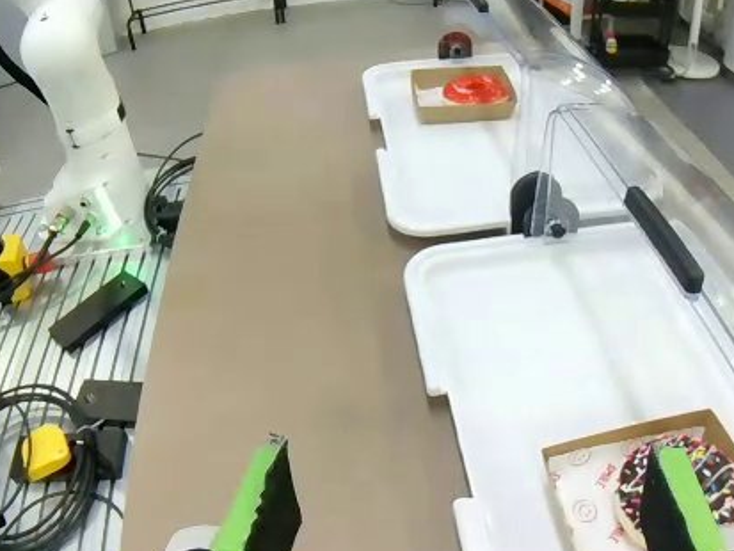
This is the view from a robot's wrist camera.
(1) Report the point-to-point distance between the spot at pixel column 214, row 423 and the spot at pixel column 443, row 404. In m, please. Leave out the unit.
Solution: 0.195
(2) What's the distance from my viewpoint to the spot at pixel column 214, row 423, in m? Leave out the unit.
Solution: 0.531
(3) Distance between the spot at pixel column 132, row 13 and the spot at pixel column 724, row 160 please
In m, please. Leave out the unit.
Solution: 3.761
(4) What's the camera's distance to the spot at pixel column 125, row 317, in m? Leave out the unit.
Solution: 0.867
